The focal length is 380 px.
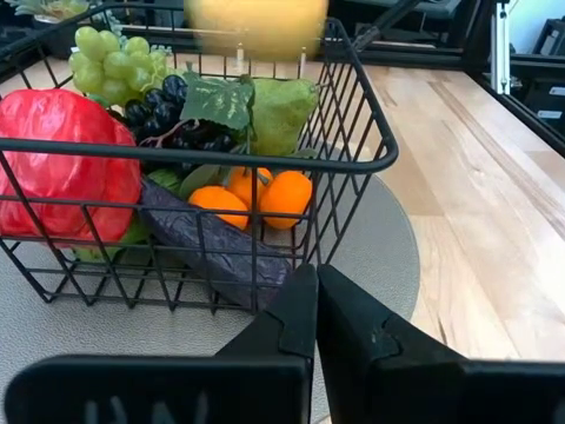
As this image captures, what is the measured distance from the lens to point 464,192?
15.15 inches

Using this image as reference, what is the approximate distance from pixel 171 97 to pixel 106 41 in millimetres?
61

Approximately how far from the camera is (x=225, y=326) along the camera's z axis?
0.24 meters

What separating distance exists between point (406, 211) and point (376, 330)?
30.3 cm

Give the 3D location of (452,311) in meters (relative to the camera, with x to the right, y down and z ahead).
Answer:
(0.119, 0.070, 0.265)

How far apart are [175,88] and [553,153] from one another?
17.99 inches

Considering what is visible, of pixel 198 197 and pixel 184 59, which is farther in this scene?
pixel 184 59

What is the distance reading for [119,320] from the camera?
235 mm

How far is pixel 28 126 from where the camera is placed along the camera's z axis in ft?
0.59

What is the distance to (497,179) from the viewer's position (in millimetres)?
410

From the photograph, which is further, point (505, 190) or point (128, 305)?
point (505, 190)

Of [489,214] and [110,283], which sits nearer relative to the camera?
[110,283]

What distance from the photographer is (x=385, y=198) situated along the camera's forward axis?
36.3 cm

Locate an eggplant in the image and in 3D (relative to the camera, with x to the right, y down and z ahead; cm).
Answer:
(213,240), at (-4.0, 1.7, 22.3)

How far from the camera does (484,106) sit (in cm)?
57.8

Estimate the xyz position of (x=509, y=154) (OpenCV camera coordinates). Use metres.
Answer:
(0.272, -0.068, 0.456)

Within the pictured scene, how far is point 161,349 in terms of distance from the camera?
22.2 centimetres

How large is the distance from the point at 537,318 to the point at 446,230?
9.7 centimetres
